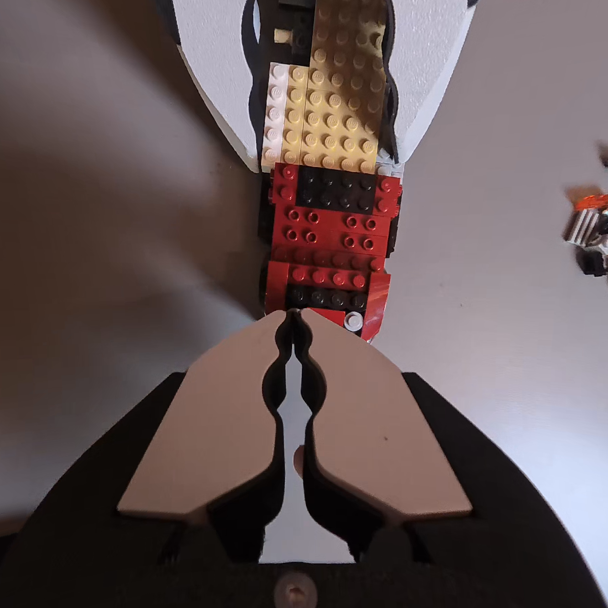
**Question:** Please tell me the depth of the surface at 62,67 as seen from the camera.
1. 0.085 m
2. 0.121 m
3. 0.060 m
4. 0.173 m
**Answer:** 4. 0.173 m

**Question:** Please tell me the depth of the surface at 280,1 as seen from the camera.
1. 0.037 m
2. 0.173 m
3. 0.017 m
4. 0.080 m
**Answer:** 2. 0.173 m

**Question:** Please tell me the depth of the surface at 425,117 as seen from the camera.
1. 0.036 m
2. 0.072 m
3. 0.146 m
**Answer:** 3. 0.146 m

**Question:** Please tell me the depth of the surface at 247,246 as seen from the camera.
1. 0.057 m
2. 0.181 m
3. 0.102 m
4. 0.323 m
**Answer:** 2. 0.181 m

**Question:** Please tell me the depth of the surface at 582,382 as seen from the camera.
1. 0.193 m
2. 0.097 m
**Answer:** 1. 0.193 m

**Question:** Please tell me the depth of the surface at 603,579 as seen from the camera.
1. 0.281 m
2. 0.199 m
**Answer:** 2. 0.199 m

